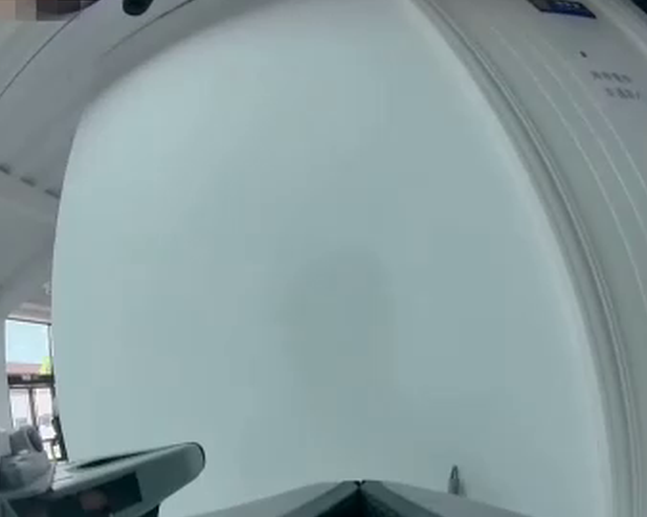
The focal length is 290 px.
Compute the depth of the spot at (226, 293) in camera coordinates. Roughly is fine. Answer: about 62 centimeters
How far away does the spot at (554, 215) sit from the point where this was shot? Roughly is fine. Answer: about 50 centimeters
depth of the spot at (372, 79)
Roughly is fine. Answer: about 74 centimeters
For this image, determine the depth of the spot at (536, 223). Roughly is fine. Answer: about 51 centimeters
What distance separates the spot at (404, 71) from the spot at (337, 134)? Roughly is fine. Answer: about 28 centimeters
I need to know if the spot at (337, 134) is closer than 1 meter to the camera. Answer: yes
